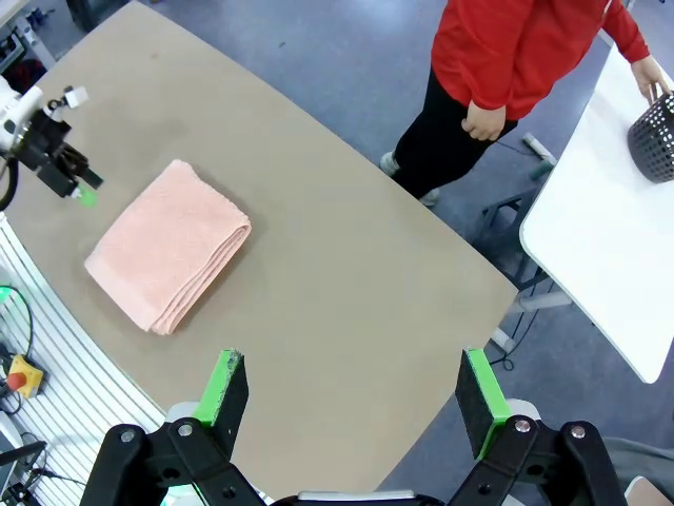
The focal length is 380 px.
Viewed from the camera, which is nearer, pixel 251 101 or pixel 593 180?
pixel 251 101

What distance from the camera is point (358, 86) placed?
5.810 ft

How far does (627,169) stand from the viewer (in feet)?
2.685

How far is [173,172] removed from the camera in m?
0.613

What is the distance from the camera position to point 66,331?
2.361 ft

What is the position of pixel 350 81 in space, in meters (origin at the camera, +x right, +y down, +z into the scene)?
(0.060, -0.896, 1.772)

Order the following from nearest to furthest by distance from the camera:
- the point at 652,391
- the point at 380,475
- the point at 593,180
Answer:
the point at 380,475
the point at 593,180
the point at 652,391

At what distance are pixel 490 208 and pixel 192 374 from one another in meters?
1.474

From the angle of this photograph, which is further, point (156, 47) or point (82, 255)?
point (156, 47)

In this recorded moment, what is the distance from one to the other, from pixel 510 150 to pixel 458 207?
49.6 cm

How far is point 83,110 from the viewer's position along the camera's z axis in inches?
26.73

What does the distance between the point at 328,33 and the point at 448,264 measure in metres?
1.696

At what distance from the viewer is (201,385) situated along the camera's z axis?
1.994ft

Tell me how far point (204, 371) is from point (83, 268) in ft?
1.024

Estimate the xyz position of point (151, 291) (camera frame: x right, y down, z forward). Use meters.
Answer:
(-0.308, 0.051, 0.576)

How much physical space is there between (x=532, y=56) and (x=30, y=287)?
120.9cm

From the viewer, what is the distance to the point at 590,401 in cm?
160.6

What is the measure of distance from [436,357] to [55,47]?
2.663 metres

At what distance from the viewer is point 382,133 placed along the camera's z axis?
172.9 centimetres

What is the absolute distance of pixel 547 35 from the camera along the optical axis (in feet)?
1.663

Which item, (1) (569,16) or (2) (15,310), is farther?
(2) (15,310)

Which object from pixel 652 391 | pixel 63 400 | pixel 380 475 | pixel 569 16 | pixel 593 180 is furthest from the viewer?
pixel 652 391

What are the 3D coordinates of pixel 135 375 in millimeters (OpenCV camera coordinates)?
(-362, 206, 595)
